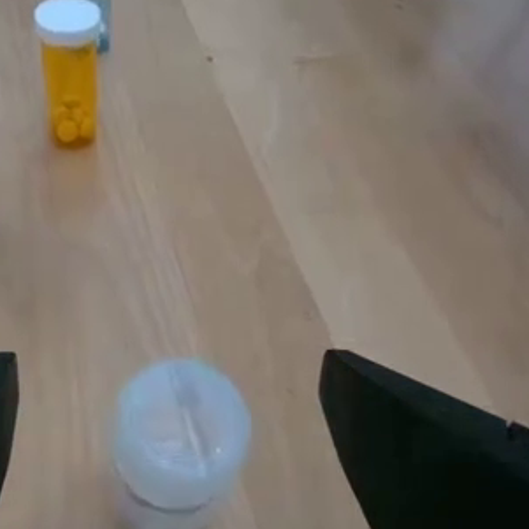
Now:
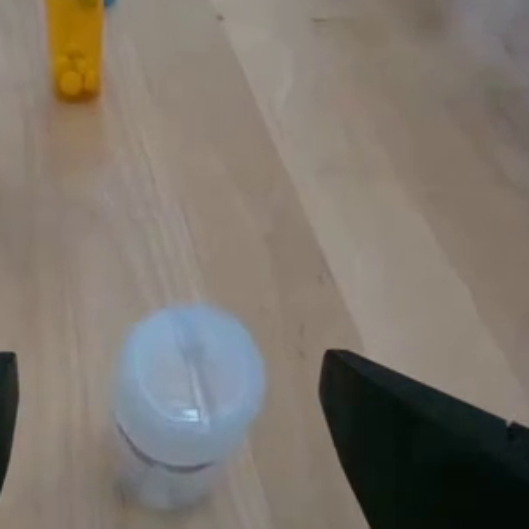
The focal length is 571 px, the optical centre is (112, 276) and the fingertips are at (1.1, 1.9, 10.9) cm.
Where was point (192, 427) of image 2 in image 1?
[187, 473]
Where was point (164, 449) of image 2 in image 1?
[160, 493]
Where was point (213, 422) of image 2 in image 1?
[207, 468]
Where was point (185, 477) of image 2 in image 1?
[180, 518]
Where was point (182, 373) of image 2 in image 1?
[177, 422]
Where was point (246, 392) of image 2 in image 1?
[236, 440]
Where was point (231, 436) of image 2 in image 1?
[223, 481]
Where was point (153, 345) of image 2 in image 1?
[150, 396]
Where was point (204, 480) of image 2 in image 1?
[198, 521]
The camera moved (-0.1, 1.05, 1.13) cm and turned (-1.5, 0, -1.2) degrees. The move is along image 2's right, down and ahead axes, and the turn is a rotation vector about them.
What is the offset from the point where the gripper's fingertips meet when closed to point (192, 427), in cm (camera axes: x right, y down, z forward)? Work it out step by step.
In image 1: (187, 473)
Lens distortion: small
With the camera's turn undone = (187, 473) rotated by (1.5, 0, 1.2) degrees = (182, 458)
Parallax in y = 458 - 427 = 31 px
Pixels from centre = 458 - 276 = 182 px
Depth = (focal length * move down - pixels from centre * move ahead) / parallax = (571 * 1.05 - 182 * 1.13) / 31 = (599.55 - 205.66) / 31 = 393.89 / 31 = 12.7 cm
Right of the camera = (x - centre x) * depth / focal length = (192 - 112) * 12.7 / 571 = 1.8 cm
Down from the camera = (y - centre y) * depth / focal length = (427 - 276) * 12.7 / 571 = 3.4 cm
From the fingertips = (right, down, depth) - fingertips = (1.8, 3.4, 12.7) - (1.1, 1.9, 10.9) = (0.7, 1.5, 1.8) cm
Would the fingertips close on that exact spot? no
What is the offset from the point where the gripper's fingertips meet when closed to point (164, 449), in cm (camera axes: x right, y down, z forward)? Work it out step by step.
In image 1: (160, 493)
Lens distortion: small
With the camera's turn undone = (160, 493) rotated by (1.5, 0, 1.2) degrees = (155, 477)
Parallax in y = 477 - 449 = 28 px
Pixels from centre = 477 - 276 = 201 px
Depth = (focal length * move down - pixels from centre * move ahead) / parallax = (571 * 1.05 - 201 * 1.13) / 28 = (599.55 - 227.13) / 28 = 372.42 / 28 = 13.3 cm
Right of the camera = (x - centre x) * depth / focal length = (164 - 112) * 13.3 / 571 = 1.2 cm
Down from the camera = (y - centre y) * depth / focal length = (449 - 276) * 13.3 / 571 = 4.0 cm
From the fingertips = (right, down, depth) - fingertips = (1.2, 4.0, 13.3) - (1.1, 1.9, 10.9) = (0.1, 2.1, 2.4) cm
Would the fingertips close on that exact spot? no
